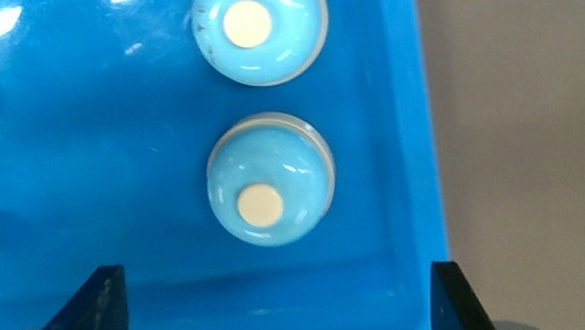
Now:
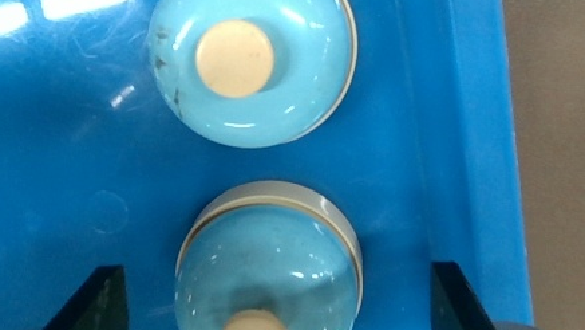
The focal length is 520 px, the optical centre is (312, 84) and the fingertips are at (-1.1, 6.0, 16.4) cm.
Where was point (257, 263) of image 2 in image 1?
[262, 157]
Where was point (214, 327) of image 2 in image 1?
[234, 197]
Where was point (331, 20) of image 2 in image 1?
[308, 2]
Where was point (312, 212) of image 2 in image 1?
[299, 130]
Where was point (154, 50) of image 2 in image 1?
[196, 20]
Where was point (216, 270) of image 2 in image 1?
[235, 162]
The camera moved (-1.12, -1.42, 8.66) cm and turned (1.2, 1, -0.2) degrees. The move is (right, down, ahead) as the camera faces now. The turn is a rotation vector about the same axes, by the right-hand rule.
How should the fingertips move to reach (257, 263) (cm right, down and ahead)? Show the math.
Same point in image 1: (262, 157)
Lens distortion: small
With the camera's turn undone = (262, 157) rotated by (-1.2, -1, 0.2) degrees = (252, 168)
Shift in y = 168 − 263 = -95 px
Pixels from centre = 168 − 84 = 84 px
Depth = (focal length × move down − pixels from centre × move ahead) ÷ shift = (520 × (-1.42) − 84 × 8.66) ÷ (-95) = (-738.4 − 727.44) ÷ (-95) = -1465.84 ÷ (-95) = 15.4 cm
Right of the camera = (x − centre x) × depth ÷ focal length = (257 − 312) × 15.4 ÷ 520 = -1.6 cm
Down from the camera = (y − centre y) × depth ÷ focal length = (263 − 84) × 15.4 ÷ 520 = 5.3 cm
From the fingertips = (right, down, depth) − fingertips = (-1.6, 5.3, 15.4) − (-1.1, 6.0, 16.4) = (-0.5, -0.7, -1.0) cm
Between the fingers? yes
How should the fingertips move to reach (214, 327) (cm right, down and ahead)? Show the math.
Same point in image 1: (234, 197)
Lens distortion: small
With the camera's turn undone = (234, 197) rotated by (-1.2, -1, 0.2) degrees = (224, 209)
Shift in y = 209 − 327 = -118 px
Pixels from centre = 209 − 84 = 125 px
Depth = (focal length × move down − pixels from centre × move ahead) ÷ shift = (520 × (-1.42) − 125 × 8.66) ÷ (-118) = (-738.4 − 1082.5) ÷ (-118) = -1820.9 ÷ (-118) = 15.4 cm
Right of the camera = (x − centre x) × depth ÷ focal length = (214 − 312) × 15.4 ÷ 520 = -2.9 cm
Down from the camera = (y − centre y) × depth ÷ focal length = (327 − 84) × 15.4 ÷ 520 = 7.2 cm
From the fingertips = (right, down, depth) − fingertips = (-2.9, 7.2, 15.4) − (-1.1, 6.0, 16.4) = (-1.8, 1.2, -1.0) cm
Between the fingers? maybe
